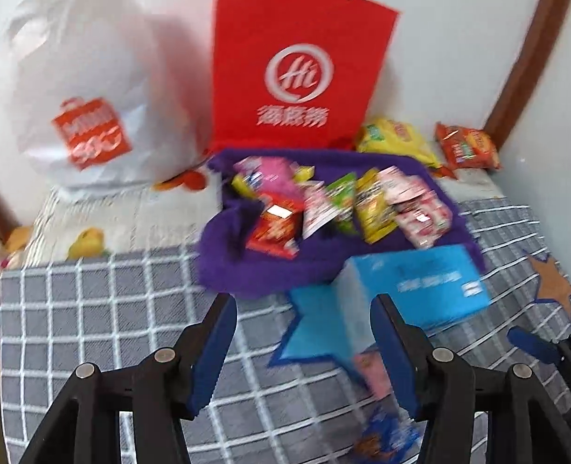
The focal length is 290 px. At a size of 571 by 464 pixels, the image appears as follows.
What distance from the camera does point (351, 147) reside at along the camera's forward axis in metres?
0.436

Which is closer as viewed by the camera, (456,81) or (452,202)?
(452,202)

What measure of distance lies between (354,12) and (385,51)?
0.072 meters

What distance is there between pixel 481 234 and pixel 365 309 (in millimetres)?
301

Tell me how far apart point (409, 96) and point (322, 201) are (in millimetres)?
383

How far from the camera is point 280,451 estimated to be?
19.0cm

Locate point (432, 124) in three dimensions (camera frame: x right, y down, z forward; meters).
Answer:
(0.340, -0.251, 0.570)

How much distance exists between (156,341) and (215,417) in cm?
8.9

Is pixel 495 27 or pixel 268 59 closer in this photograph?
pixel 268 59

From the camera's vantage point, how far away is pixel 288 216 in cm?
30.9

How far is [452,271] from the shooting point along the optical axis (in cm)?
26.6

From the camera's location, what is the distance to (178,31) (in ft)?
1.046

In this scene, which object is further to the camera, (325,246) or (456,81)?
(456,81)

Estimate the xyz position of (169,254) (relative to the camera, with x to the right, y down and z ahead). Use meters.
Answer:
(-0.128, 0.025, 0.298)

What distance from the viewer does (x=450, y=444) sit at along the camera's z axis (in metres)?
0.041

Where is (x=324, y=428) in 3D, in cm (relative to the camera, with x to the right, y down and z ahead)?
(3.1, 17.2, 20.7)

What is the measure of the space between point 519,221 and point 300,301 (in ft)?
1.630

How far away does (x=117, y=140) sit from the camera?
29.1 centimetres

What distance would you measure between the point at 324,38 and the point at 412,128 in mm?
319

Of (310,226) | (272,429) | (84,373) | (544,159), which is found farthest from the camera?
(544,159)

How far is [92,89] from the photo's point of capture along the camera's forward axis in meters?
0.227

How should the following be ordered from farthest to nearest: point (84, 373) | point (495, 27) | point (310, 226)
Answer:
1. point (495, 27)
2. point (310, 226)
3. point (84, 373)

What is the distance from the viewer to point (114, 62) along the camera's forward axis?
0.709 ft
